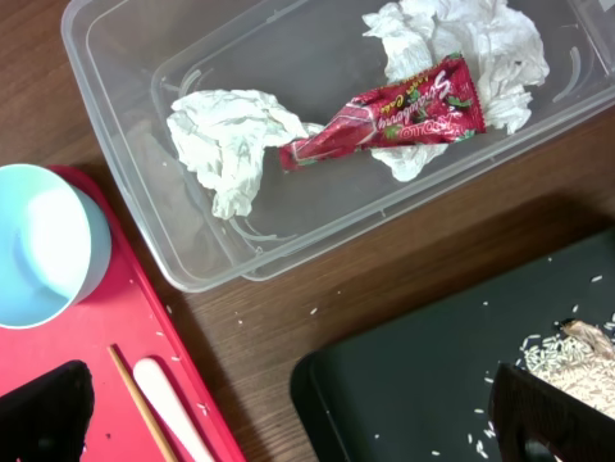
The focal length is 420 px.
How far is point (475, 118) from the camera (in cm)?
26.2
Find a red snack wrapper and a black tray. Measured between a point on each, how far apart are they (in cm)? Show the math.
Red snack wrapper: pixel (420, 111), depth ≈ 27.0 cm
Black tray: pixel (390, 390), depth ≈ 29.9 cm
Gap across the image ≈ 19.4 cm
Depth gap = 29.9 − 27.0 = 2.9 cm
Distance = √(gap across the image² + depth gap²) = √(19.4² + 2.9²) = 19.6 cm
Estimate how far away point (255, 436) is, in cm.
31.3
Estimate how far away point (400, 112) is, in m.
0.273
